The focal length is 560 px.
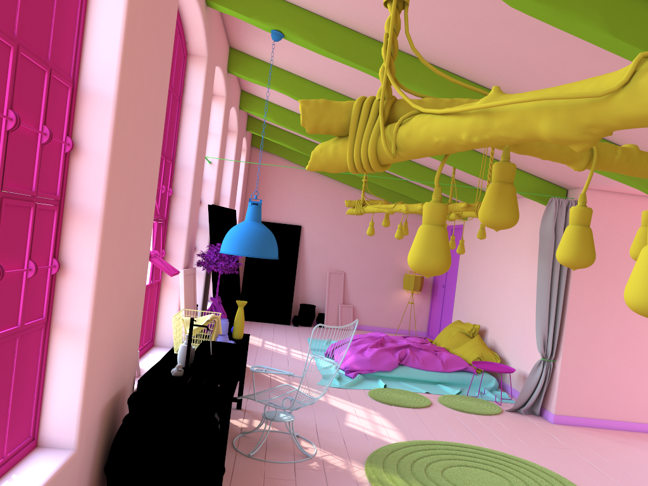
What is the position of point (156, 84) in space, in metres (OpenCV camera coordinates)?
(-1.05, -1.04, 3.53)

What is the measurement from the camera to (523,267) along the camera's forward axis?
8.30 meters

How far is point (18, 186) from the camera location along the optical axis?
91.5 inches

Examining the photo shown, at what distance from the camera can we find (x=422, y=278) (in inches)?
490

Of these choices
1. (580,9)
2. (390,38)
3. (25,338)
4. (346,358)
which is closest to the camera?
(390,38)

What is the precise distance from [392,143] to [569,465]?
5.31 m

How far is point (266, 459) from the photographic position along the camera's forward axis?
4768 millimetres

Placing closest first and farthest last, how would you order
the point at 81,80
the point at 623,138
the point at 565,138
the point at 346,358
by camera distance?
1. the point at 565,138
2. the point at 81,80
3. the point at 623,138
4. the point at 346,358

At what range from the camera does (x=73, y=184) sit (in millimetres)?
2789

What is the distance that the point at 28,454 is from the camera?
2.70m

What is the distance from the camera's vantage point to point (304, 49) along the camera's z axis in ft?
19.5

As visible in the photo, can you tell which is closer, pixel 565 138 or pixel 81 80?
pixel 565 138

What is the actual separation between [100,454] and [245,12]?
3.67m

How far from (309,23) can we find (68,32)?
8.80ft

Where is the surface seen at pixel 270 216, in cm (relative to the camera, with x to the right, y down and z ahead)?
(-120, -74, 1260)

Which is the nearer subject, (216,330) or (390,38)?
(390,38)

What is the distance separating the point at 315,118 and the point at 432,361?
7.46 metres

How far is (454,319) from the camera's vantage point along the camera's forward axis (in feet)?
36.6

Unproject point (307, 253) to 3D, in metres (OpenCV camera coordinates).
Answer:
(-0.38, 0.09, 12.68)

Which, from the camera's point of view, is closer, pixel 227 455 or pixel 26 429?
pixel 26 429

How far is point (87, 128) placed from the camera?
2.79 m

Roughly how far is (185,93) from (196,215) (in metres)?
1.22

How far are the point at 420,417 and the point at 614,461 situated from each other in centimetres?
202
